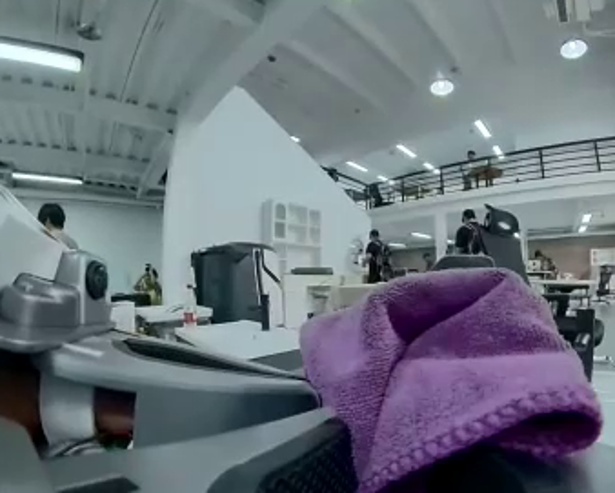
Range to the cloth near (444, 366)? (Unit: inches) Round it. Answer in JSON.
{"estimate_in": 3}
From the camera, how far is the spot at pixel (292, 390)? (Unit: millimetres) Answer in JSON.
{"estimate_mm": 108}
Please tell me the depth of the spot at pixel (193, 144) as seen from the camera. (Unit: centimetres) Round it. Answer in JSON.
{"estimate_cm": 324}
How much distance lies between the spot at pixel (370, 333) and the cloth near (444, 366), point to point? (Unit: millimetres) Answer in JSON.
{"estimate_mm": 29}
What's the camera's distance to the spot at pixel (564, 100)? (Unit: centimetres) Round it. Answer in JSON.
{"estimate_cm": 362}
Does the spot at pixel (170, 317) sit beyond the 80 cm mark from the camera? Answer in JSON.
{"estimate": true}
